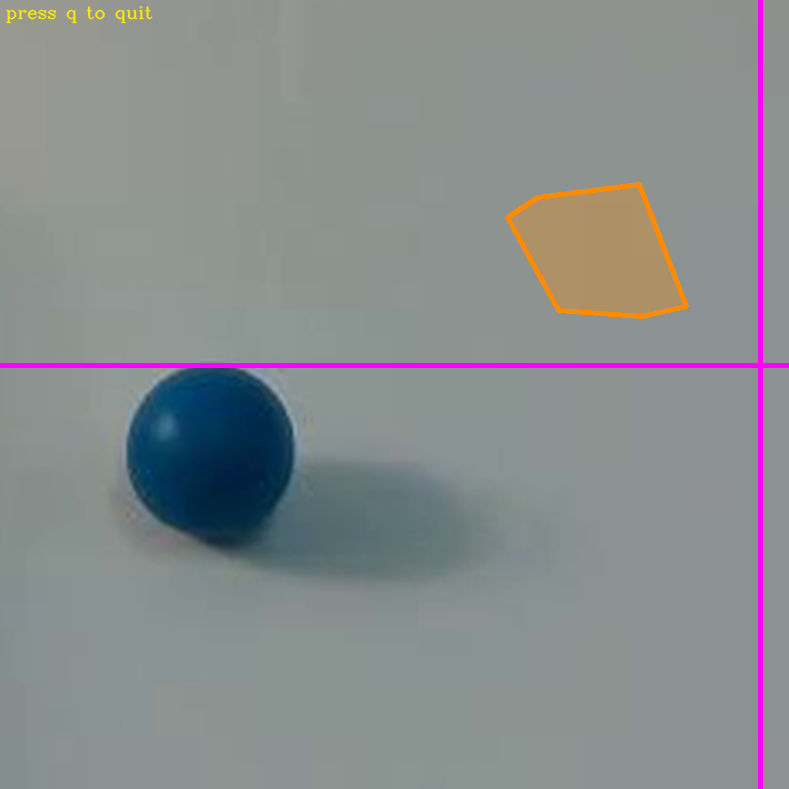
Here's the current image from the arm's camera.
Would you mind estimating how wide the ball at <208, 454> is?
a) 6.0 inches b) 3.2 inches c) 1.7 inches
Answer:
c
